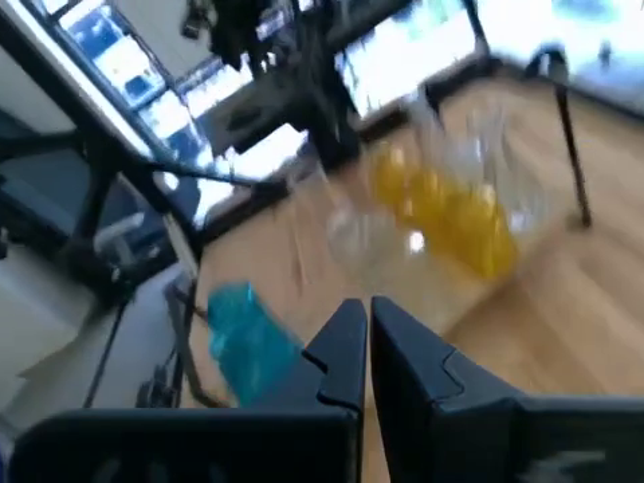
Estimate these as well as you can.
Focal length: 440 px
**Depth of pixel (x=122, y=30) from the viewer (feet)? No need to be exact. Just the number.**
10

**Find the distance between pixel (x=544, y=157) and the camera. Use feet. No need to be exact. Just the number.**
2

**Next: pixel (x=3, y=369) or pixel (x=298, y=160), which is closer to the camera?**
pixel (x=298, y=160)

